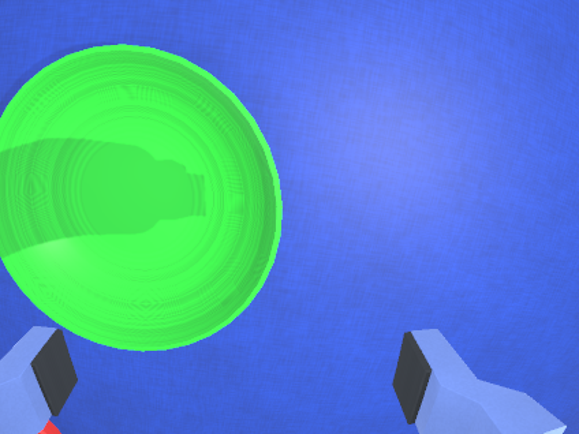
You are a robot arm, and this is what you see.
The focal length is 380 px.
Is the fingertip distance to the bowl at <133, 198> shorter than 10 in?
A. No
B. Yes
B
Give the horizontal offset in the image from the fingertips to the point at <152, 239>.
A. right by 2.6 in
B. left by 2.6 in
B
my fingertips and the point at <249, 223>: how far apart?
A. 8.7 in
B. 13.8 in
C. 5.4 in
C
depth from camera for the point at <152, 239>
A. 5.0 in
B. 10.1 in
B
